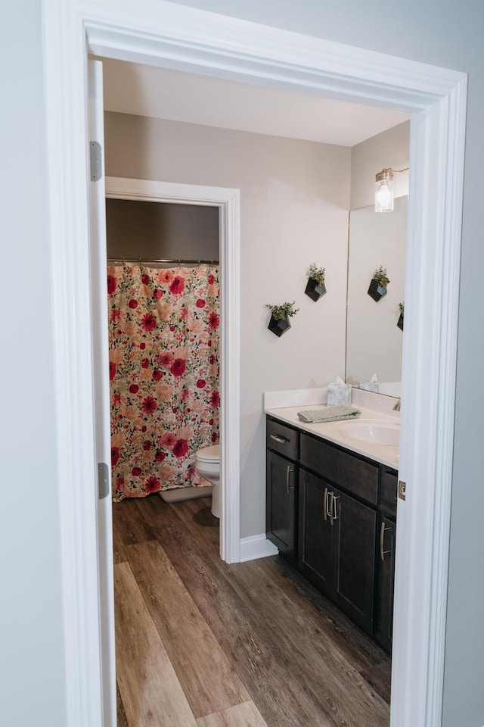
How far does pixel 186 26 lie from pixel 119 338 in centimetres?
319

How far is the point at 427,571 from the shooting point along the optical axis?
158 cm

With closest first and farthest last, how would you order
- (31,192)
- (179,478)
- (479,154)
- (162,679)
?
1. (31,192)
2. (479,154)
3. (162,679)
4. (179,478)

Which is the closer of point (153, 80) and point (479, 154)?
point (479, 154)

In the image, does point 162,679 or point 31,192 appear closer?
point 31,192

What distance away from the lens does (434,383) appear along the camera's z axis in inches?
60.7

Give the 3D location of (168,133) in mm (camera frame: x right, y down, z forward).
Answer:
(-388, -1208, 2869)

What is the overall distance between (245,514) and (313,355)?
1047 mm

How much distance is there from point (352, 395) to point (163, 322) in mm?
1694

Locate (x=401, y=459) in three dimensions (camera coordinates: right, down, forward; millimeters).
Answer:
(486, 291, 1656)

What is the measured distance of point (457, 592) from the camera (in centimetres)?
164

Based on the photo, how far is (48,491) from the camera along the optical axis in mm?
1134

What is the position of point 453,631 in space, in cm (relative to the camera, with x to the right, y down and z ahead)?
(64, 81, 164)

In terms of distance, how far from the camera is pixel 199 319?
440 cm

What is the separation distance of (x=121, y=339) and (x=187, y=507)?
138cm

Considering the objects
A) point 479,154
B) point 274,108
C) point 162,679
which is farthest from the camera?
point 274,108

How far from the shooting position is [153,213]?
4.43 metres

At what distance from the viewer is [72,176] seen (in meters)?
1.08

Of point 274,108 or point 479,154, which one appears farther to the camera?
point 274,108

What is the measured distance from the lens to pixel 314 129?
297cm

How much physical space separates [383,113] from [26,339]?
228cm

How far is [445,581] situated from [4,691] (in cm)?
119

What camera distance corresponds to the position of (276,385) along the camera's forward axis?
10.7 ft
